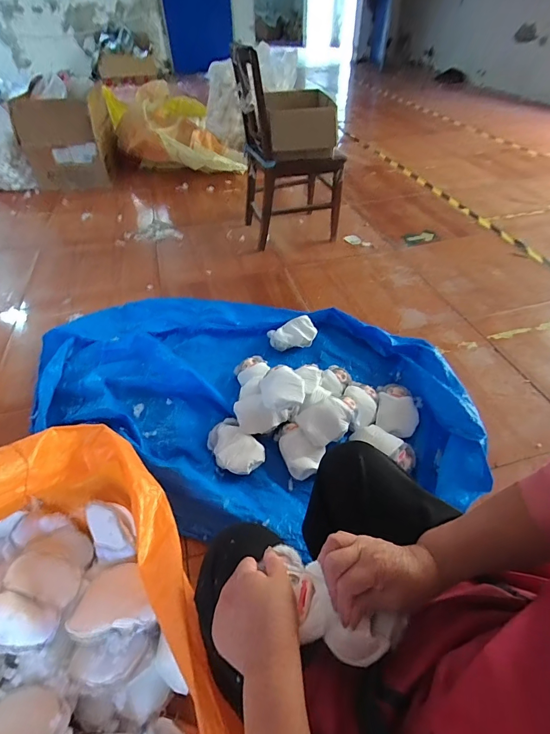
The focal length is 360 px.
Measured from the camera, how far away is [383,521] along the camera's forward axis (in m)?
0.547

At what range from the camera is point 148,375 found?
1216 mm

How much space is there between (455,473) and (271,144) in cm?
144.0

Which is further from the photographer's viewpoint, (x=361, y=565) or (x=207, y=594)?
(x=207, y=594)

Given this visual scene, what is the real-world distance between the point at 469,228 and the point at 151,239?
1.759 meters

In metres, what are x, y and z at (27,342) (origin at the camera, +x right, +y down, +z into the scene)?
(-1.006, -0.099, 1.477)

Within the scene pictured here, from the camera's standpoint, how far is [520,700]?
0.205 m

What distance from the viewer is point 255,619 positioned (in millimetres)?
361

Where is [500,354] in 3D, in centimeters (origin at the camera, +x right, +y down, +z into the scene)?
(82.3, -4.7, 132.8)

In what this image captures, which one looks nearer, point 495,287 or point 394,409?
point 394,409

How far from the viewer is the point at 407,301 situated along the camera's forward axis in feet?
5.158

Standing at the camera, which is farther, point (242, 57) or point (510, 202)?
point (510, 202)

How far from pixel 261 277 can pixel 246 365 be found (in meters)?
0.505

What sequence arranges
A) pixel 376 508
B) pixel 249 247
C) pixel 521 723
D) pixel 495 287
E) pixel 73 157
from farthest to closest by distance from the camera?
pixel 73 157 → pixel 249 247 → pixel 495 287 → pixel 376 508 → pixel 521 723

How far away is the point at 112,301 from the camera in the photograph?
158.3 centimetres

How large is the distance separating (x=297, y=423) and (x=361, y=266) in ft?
3.304

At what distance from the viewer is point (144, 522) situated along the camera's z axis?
693 millimetres

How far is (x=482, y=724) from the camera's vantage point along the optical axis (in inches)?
8.23

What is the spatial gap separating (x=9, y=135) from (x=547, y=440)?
2.951 meters

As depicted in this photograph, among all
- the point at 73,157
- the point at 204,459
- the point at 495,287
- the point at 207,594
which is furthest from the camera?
the point at 73,157

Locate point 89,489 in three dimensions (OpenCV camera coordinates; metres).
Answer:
(-0.453, 0.298, 0.889)

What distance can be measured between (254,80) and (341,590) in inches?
60.70

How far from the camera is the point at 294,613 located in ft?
1.234
